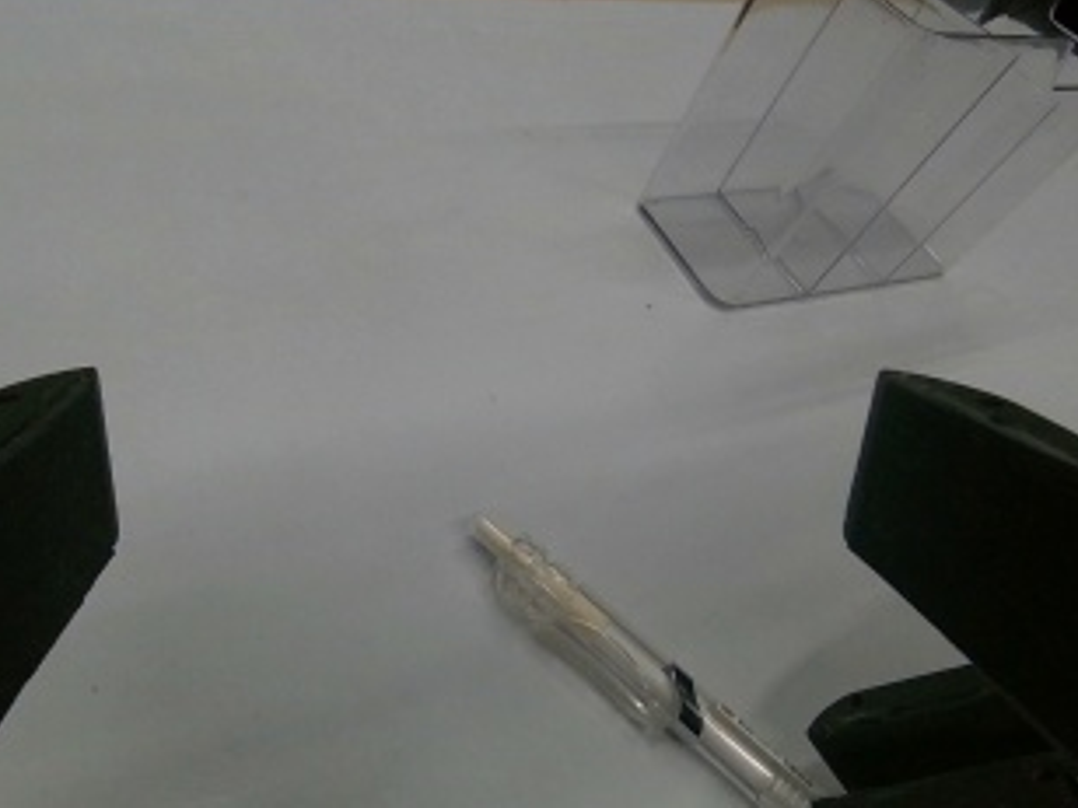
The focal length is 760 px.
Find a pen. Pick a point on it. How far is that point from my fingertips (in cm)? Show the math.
Where the fingertips would meet: pixel (499, 402), depth ≈ 11.2 cm
Pen: pixel (617, 659), depth ≈ 17.2 cm
Forward = object depth − fingertip depth = 17.2 − 11.2 = 6.0 cm
Right of the fingertips ≈ 3.3 cm
Down from the fingertips ≈ 6.0 cm
Distance = √(forward² + right² + down²) = √(6.0² + 3.3² + 6.0²) = 9.1 cm
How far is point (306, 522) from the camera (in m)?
0.180
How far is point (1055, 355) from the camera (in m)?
0.294
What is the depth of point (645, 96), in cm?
34.7
